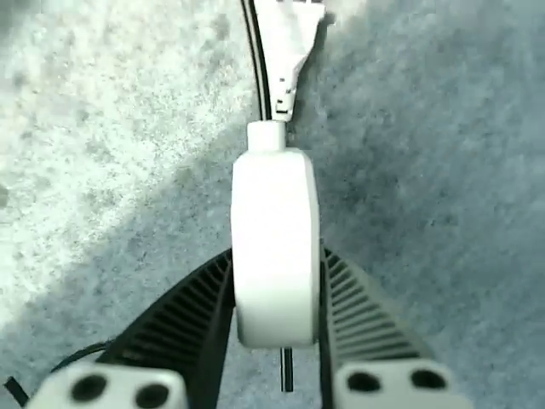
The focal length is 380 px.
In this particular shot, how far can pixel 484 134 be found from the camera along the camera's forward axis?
0.470ft

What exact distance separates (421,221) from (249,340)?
92 mm

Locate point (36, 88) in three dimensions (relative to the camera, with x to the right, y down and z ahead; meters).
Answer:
(-0.084, -0.041, 0.137)

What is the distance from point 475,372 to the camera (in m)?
0.211

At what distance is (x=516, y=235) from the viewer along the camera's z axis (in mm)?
166

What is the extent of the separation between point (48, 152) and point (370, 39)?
125mm

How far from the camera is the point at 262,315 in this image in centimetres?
10.9

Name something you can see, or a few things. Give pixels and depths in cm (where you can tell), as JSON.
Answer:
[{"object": "cord", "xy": [256, 60]}, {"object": "grey bench", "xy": [443, 170], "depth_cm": 15.1}]

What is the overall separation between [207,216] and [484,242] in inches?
4.72

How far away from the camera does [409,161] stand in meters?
0.149

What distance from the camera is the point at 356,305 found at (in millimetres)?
96

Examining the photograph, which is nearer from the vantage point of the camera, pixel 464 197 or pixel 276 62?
pixel 276 62

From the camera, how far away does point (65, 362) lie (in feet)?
0.668

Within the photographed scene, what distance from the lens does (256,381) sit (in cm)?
21.3

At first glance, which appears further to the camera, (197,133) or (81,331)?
(81,331)

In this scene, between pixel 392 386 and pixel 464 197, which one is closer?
pixel 392 386

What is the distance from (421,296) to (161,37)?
157mm

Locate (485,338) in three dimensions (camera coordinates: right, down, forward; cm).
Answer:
(10.9, 6.9, 19.8)
